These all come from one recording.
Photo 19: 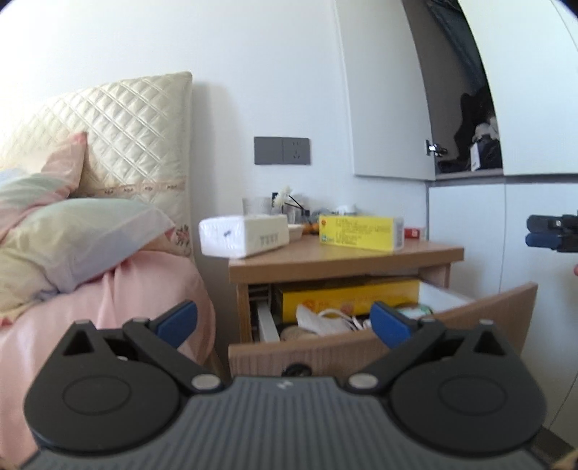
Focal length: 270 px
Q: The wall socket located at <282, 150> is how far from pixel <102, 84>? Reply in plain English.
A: The distance is about 61 cm.
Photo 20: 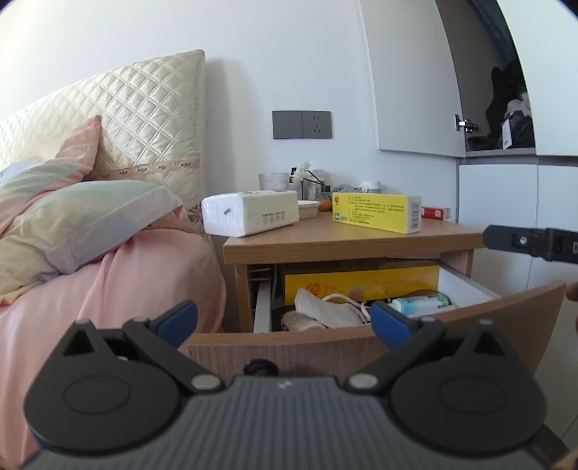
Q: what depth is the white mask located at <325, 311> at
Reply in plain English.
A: Around 35 cm.
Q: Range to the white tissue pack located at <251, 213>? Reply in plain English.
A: It's 36 cm away.
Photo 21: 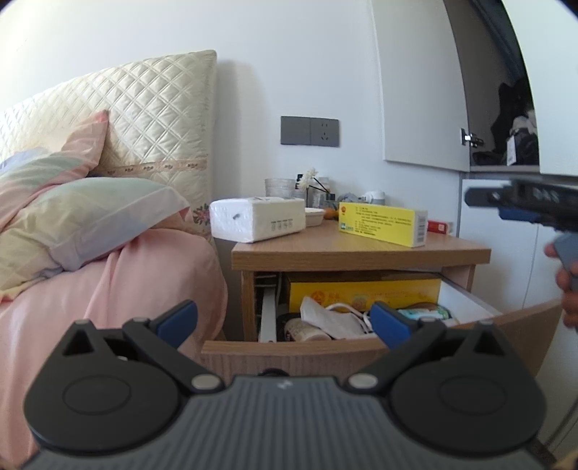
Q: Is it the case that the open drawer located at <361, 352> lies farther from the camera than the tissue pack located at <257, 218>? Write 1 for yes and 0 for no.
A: 0
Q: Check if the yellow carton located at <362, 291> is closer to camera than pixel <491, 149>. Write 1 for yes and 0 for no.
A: 1
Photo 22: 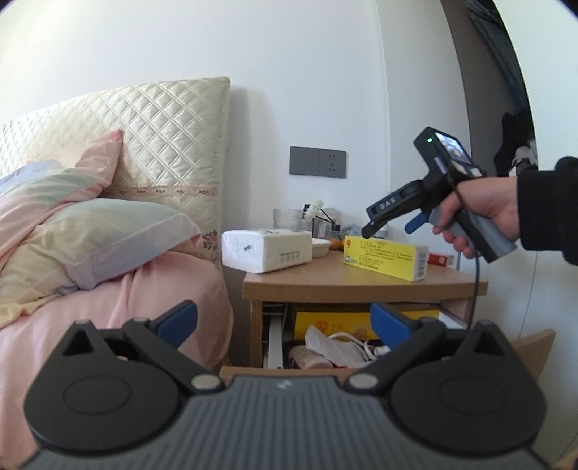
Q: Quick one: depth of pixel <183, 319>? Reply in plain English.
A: The camera is 12 cm from pixel <183, 319>.
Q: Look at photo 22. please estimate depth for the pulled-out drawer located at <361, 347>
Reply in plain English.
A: Around 39 cm.
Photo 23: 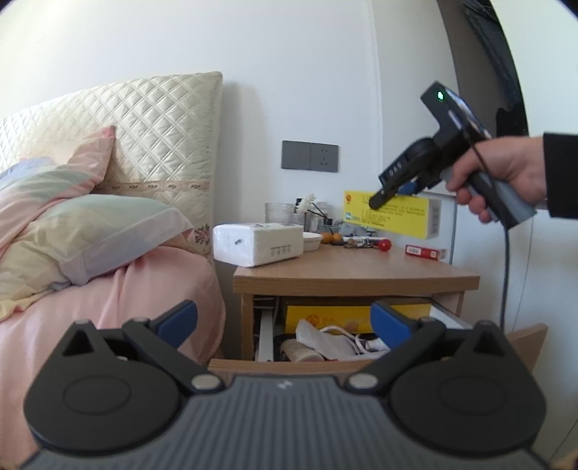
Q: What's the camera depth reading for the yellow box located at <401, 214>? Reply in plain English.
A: I'd estimate 33 cm.
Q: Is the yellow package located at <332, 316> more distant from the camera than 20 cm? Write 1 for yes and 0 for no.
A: 1
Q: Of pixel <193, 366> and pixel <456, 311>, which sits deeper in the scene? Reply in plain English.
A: Pixel <456, 311>, it's more distant.
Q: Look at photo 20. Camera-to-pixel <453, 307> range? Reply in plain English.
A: I'd say 36 cm.
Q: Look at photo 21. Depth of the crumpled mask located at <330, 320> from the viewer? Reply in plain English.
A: About 35 cm.
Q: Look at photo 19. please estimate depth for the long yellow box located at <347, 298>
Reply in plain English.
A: It's 42 cm away.
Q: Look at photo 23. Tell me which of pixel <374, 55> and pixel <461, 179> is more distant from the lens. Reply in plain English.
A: Pixel <374, 55> is deeper.
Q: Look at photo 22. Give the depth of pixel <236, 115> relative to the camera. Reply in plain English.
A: Roughly 75 cm from the viewpoint.
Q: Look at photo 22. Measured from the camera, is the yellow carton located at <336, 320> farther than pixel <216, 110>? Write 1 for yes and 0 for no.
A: 0
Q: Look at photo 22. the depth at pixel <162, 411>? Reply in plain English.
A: Maybe 4 cm.
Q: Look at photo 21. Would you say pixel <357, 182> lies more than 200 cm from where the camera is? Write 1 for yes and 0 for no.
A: 0
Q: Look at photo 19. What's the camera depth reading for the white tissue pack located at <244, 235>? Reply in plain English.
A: It's about 37 cm away.
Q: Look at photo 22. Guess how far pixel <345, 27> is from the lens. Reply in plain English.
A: 73 cm.
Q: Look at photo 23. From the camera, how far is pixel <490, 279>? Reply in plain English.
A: Its depth is about 66 cm.
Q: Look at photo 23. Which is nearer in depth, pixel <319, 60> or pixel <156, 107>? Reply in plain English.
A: Pixel <156, 107>.
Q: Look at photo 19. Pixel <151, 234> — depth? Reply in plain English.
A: Somewhere near 41 cm.
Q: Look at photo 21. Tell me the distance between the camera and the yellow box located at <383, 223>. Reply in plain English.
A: The depth is 39 cm.
